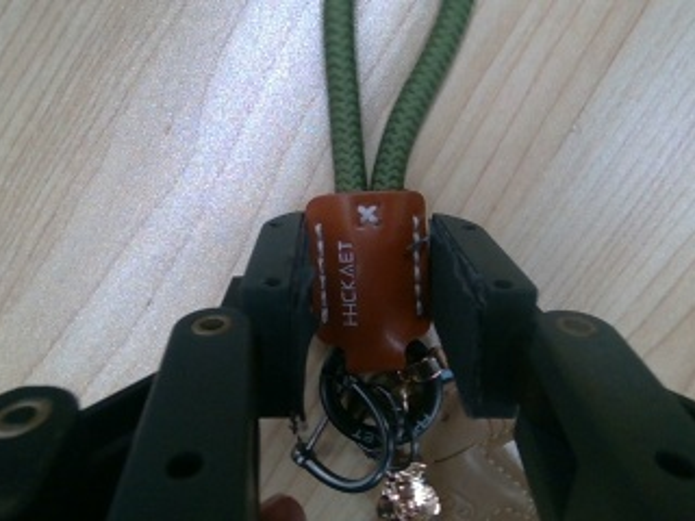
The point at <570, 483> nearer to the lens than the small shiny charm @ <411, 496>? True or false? true
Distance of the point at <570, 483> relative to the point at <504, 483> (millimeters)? 59 millimeters
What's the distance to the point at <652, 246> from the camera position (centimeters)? 11.4 centimeters
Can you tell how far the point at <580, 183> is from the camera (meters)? 0.111 meters
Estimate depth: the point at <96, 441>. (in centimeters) 6.4 centimeters
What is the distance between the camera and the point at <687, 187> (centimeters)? 11.2 centimeters
